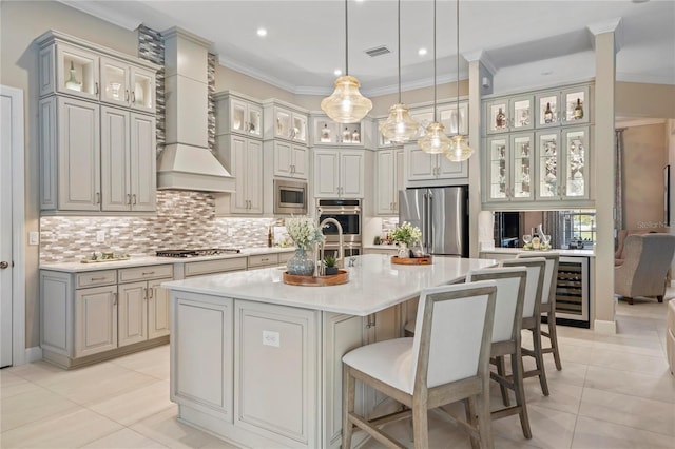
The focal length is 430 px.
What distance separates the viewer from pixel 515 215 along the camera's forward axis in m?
6.18

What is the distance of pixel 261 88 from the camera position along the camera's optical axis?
6438 millimetres

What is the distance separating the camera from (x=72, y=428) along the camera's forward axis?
8.87 feet

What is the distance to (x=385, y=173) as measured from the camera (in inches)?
266

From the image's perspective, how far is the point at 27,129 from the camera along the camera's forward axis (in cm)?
392

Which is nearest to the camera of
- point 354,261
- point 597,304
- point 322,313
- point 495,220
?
point 322,313

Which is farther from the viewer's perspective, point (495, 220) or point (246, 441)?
point (495, 220)

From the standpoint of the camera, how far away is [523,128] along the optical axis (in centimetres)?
559

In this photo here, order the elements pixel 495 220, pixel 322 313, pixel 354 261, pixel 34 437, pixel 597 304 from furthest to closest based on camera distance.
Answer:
pixel 495 220 > pixel 597 304 > pixel 354 261 > pixel 34 437 > pixel 322 313

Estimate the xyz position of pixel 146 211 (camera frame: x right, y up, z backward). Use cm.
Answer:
(-205, 14, -455)

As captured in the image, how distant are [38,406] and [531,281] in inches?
142

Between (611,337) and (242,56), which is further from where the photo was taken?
(242,56)

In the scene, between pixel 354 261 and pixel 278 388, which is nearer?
pixel 278 388

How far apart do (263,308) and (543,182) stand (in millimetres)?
4507

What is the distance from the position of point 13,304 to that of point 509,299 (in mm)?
4195

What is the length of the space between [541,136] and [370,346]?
4.37 m

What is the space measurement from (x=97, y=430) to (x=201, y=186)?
290cm

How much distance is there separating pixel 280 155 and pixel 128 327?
305 cm

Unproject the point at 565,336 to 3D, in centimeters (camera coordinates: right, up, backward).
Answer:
(257, -127, -479)

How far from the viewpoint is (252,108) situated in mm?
5887

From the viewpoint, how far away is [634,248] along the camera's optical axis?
6.35 m

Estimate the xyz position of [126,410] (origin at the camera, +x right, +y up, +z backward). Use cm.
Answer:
(-147, -129, -296)

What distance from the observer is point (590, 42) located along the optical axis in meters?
5.25
